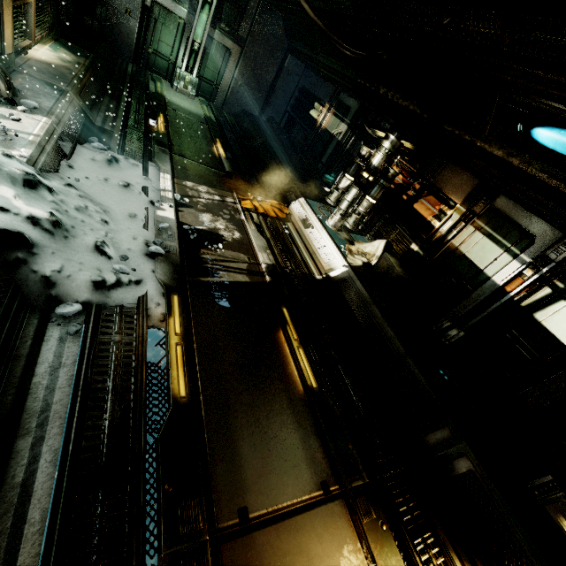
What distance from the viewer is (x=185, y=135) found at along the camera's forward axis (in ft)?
26.6

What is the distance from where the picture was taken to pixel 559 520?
11.3 ft

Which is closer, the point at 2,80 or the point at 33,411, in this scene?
the point at 33,411

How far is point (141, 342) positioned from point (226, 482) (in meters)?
1.60

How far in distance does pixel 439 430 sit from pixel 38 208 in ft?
18.8

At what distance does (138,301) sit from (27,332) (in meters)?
1.02

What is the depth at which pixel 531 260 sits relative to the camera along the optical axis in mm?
4824

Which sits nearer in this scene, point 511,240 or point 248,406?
point 248,406

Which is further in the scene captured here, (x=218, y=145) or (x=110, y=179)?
(x=218, y=145)

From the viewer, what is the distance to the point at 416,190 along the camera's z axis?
23.6ft

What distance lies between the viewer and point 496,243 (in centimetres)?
548

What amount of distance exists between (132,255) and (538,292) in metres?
6.50

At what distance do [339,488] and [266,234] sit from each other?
4.73 m

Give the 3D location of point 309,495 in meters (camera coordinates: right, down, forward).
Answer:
(0.26, 2.09, 2.78)

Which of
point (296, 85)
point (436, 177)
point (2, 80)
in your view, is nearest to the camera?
point (2, 80)

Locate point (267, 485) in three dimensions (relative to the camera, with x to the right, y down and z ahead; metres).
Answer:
(-0.15, 1.90, 2.65)

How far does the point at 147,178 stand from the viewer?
5.36 meters

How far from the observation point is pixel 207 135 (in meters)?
9.09

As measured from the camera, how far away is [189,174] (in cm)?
648

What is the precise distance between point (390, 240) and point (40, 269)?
712cm

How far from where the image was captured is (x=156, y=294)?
11.8 ft

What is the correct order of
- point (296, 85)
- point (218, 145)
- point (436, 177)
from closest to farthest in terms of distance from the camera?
1. point (436, 177)
2. point (218, 145)
3. point (296, 85)

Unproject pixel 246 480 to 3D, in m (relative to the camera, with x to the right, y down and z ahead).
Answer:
(-0.34, 1.81, 2.60)
